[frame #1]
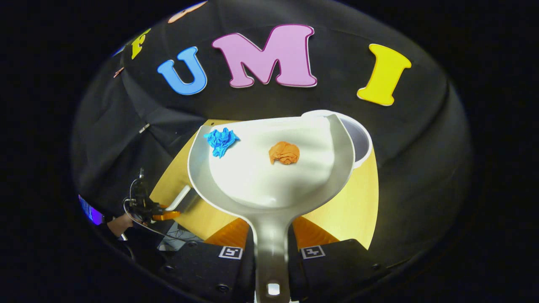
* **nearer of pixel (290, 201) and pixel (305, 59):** Pixel (290, 201)
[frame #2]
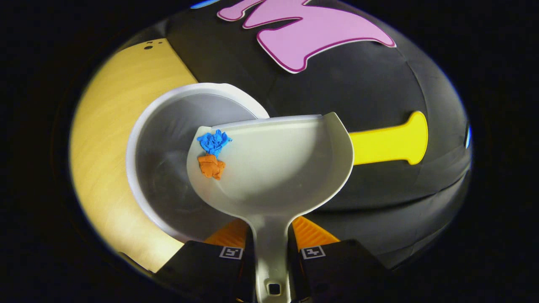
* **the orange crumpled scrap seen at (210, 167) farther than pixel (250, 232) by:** 6.6cm
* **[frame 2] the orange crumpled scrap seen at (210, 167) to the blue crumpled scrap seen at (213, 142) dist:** 4.2cm
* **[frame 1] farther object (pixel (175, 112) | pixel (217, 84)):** Pixel (175, 112)
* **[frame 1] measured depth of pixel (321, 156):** 17.1cm
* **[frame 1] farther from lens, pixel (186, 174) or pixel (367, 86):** Pixel (186, 174)
